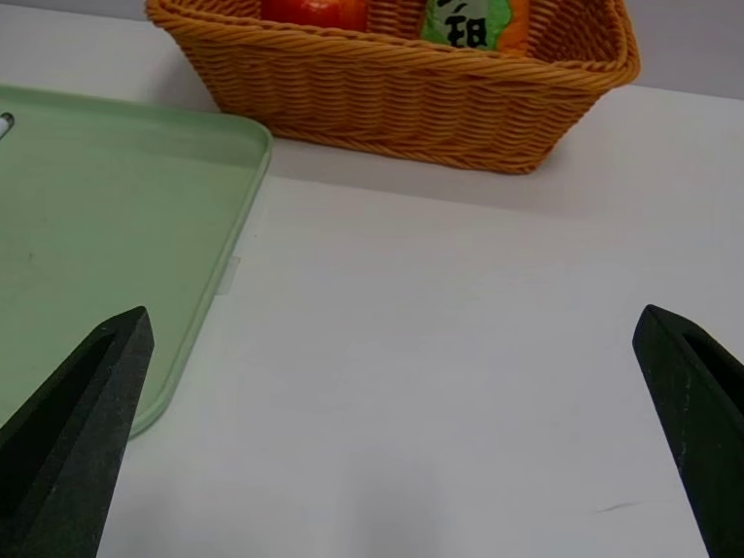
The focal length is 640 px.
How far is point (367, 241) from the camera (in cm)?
37.2
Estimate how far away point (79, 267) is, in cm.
33.6
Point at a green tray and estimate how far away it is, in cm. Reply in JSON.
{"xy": [83, 229], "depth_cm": 35.7}
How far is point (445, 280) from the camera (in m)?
0.354
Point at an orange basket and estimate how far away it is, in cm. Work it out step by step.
Location: (372, 90)
Opposite edges: (206, 86), (619, 86)
Size in pixels = 619 - 206 = 413 px
Real size: about 25.0 cm
Depth = focal length * real size / size in pixels = 640 * 25.0 / 413 = 38.7 cm
